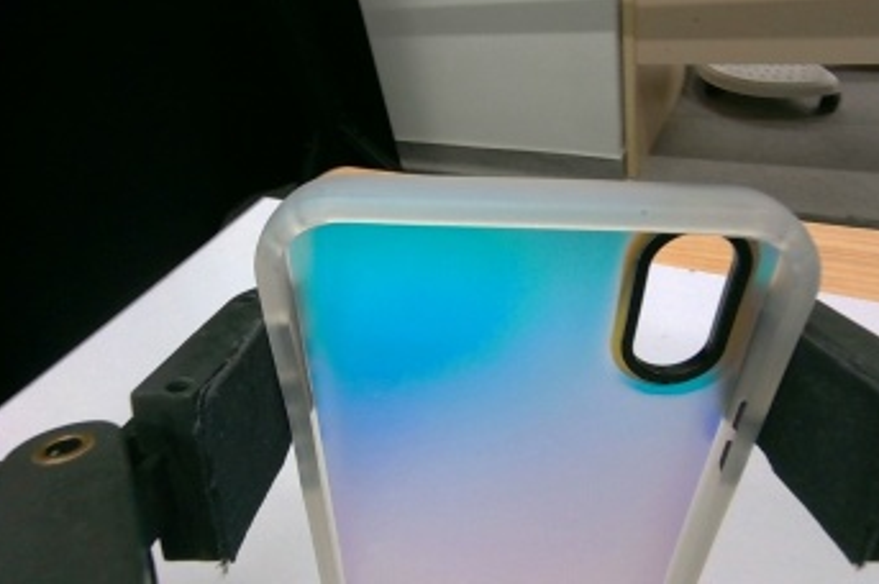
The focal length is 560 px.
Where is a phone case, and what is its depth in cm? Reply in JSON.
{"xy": [521, 457], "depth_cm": 8.5}
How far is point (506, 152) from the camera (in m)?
1.676
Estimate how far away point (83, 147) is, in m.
1.022
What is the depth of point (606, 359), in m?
0.078
